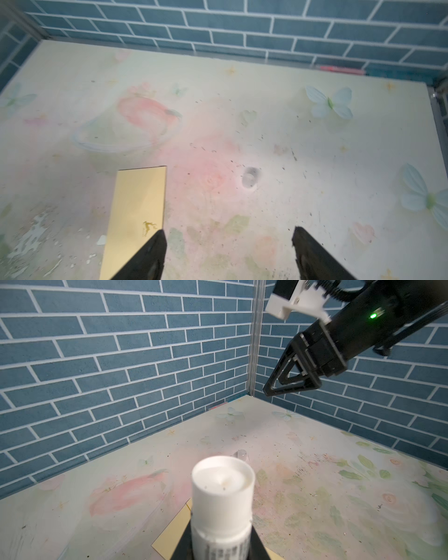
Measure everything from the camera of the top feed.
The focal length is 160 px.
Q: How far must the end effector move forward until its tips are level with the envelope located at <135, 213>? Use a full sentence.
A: Counting only the direction the gripper points, the envelope located at <135, 213> is ahead of the jaw tips by 6.6 in.
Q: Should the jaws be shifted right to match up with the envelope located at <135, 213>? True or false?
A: false
